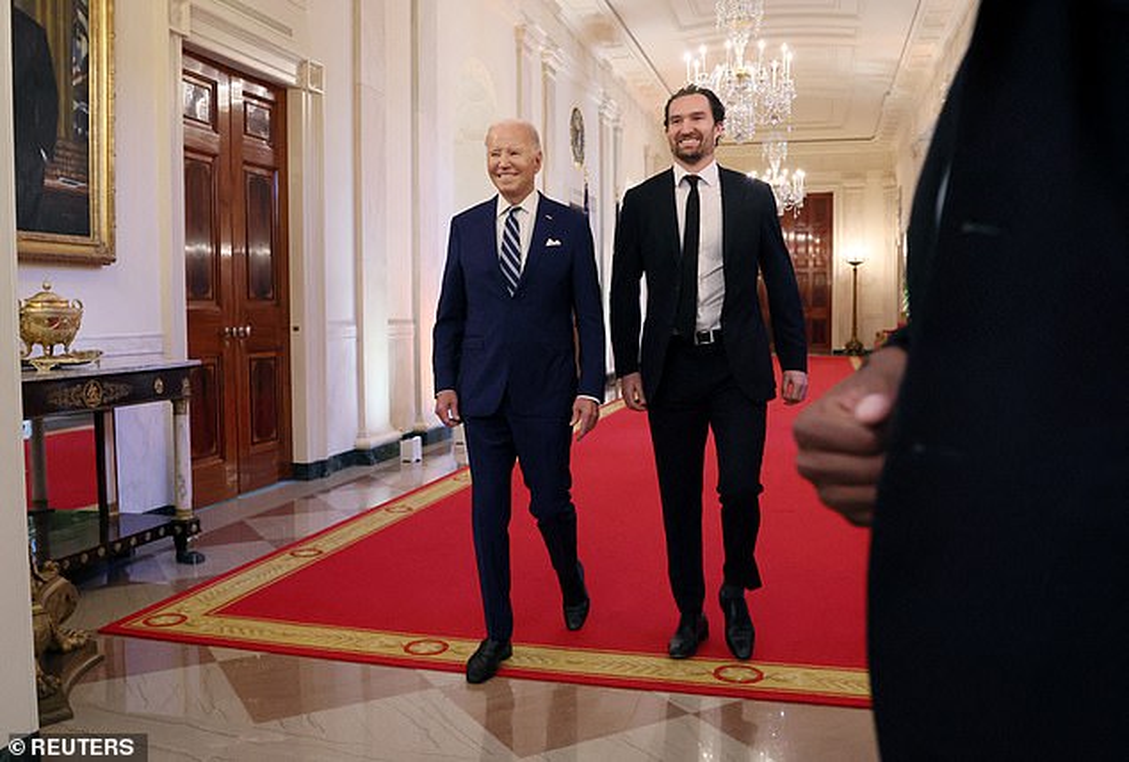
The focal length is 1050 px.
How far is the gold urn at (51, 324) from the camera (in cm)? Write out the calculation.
Opposite edges: (48, 283), (48, 356)
Actual size ≈ 28.4 cm
Size in pixels = 356 − 283 = 73 px
Distance from the camera = focal length × actual size ÷ size in pixels = 1050 × 28.4 ÷ 73 = 408.5 cm
